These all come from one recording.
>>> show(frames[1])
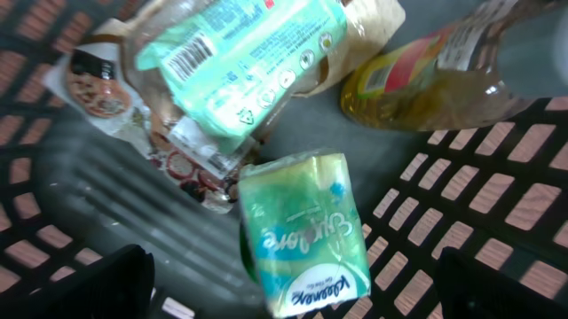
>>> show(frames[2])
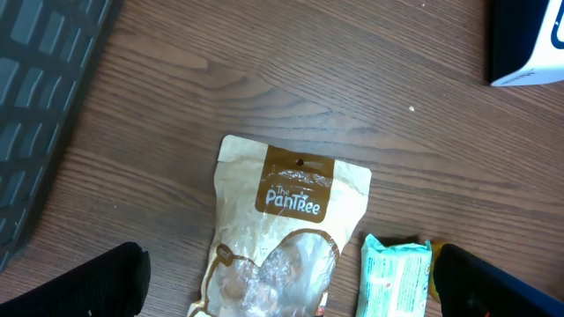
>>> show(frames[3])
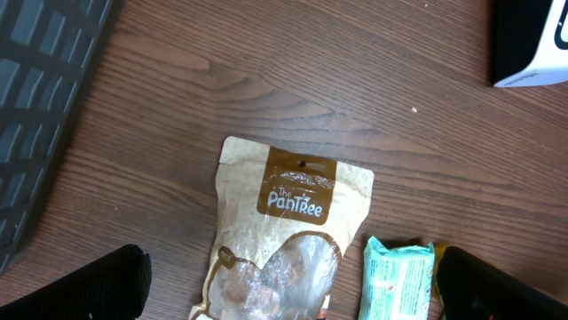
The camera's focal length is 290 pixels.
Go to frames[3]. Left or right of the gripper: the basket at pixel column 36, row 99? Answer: left
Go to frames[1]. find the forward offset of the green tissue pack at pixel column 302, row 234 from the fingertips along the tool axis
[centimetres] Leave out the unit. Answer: 3.3
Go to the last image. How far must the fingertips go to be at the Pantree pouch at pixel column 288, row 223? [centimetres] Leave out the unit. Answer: 17.4
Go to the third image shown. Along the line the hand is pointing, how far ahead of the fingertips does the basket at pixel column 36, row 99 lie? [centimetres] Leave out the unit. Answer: 11.5
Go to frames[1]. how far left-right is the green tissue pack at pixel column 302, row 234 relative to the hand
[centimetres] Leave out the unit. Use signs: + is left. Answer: -0.9
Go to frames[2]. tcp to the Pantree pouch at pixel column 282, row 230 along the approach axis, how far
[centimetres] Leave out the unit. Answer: 14.0
